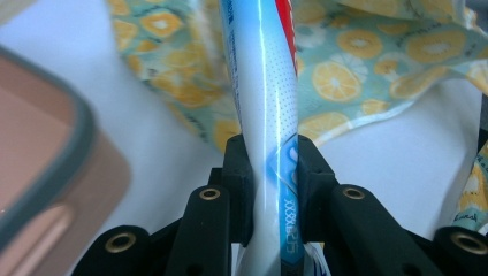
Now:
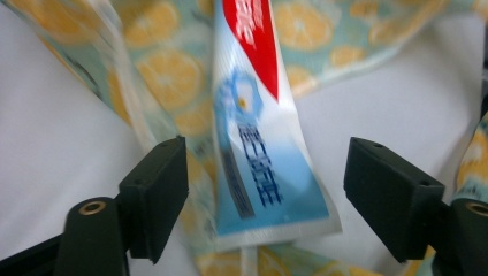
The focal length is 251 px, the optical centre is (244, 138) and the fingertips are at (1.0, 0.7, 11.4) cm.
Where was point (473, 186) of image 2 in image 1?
[474, 214]
